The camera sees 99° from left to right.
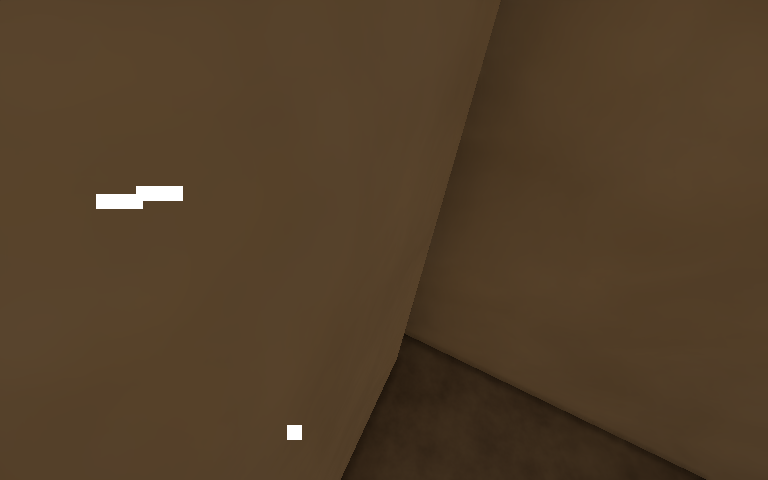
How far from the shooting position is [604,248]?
91.4 centimetres

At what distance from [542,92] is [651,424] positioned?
1.445 meters

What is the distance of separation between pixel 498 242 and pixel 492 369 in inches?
33.15

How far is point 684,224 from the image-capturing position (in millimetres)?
781

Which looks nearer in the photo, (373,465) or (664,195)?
(664,195)

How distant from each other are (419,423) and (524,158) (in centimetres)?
123.2

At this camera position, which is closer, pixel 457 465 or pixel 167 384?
pixel 167 384

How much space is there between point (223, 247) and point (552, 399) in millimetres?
1805

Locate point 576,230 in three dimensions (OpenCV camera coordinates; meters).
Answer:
(0.532, -0.026, 0.915)

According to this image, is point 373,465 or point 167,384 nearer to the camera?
point 167,384

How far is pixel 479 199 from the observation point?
98.8cm

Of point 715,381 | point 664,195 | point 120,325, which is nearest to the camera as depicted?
point 120,325

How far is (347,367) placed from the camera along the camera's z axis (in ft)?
1.782

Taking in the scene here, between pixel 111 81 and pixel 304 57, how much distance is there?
86mm

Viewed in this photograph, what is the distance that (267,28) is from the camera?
0.127 metres

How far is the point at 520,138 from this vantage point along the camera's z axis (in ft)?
2.675

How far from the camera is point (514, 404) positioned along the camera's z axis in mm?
1575

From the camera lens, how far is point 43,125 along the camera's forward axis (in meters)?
0.078

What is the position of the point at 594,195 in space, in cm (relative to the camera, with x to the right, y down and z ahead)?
(52.7, -11.1, 82.9)

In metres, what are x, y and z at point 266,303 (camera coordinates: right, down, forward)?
(-0.074, 0.040, 0.210)

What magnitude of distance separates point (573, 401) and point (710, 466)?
54.8cm

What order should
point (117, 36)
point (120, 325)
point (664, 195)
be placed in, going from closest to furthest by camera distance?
point (117, 36) < point (120, 325) < point (664, 195)

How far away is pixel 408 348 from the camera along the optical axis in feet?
5.622
